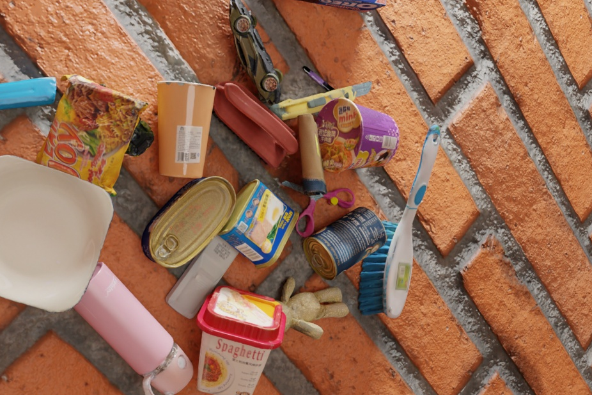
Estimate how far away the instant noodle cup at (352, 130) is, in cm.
90.3
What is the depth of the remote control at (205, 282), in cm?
83.6
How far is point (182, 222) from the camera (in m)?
0.783
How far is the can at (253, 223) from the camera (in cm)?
84.5
